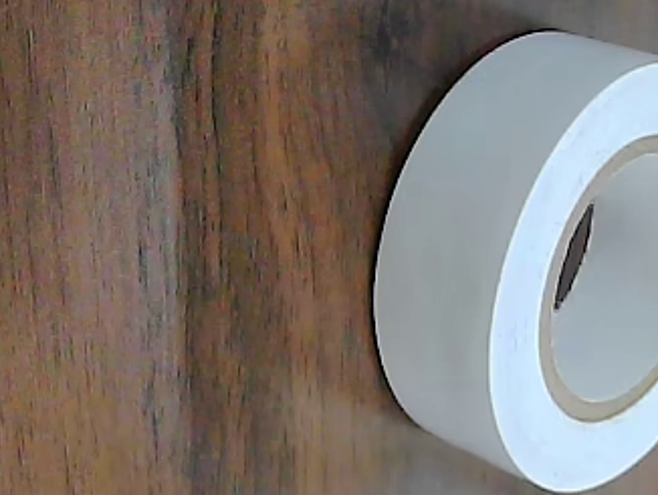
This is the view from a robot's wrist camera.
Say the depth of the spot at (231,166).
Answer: 13.8 cm
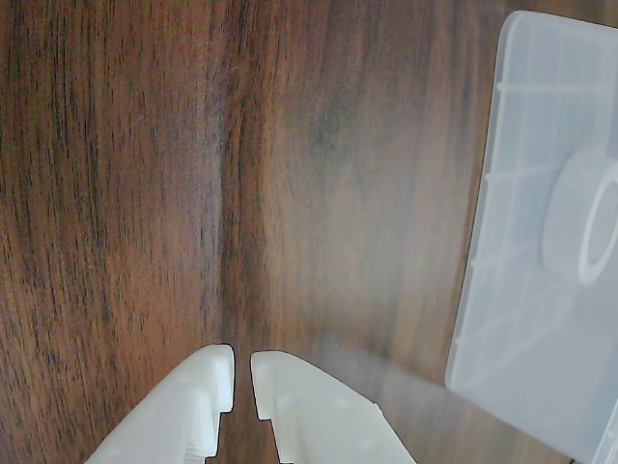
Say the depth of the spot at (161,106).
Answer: 10.6 cm
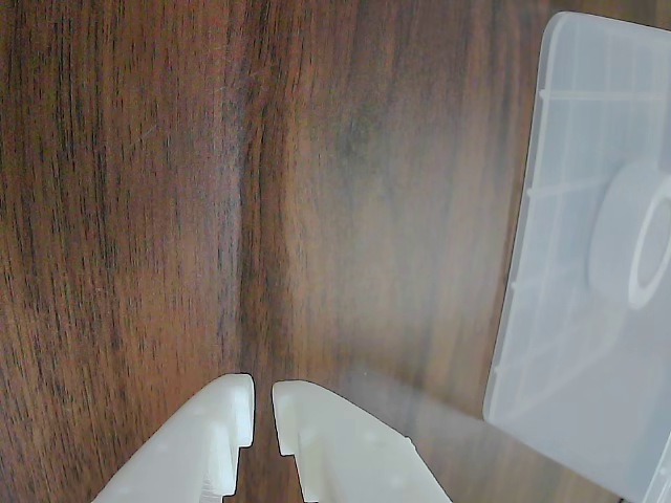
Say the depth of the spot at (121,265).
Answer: 10.7 cm
